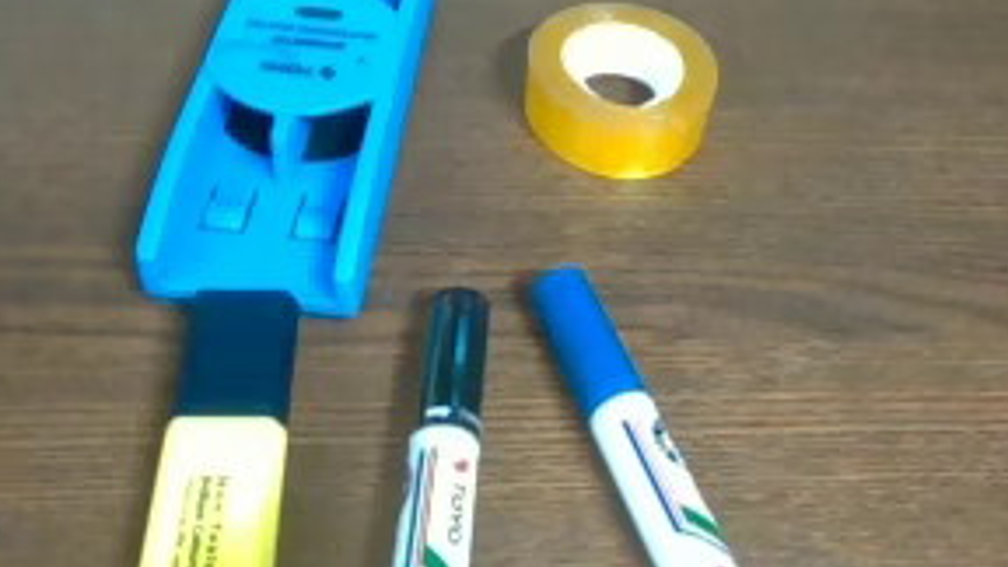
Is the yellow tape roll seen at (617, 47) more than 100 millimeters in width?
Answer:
No
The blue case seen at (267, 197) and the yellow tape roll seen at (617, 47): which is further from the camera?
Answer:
yellow tape roll
